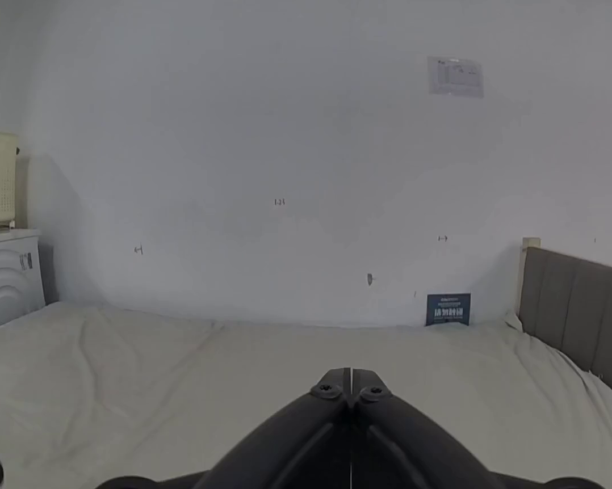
How far is point (307,240) from where the picture was taken?
~1197 millimetres
Estimate depth: point (206,198).
~1239 millimetres
need distance point (206,198) to point (307,240)
~436 millimetres
Camera-to-point (608,168) range?
~970 millimetres
From the camera, how far is point (249,220)?
~1222 millimetres
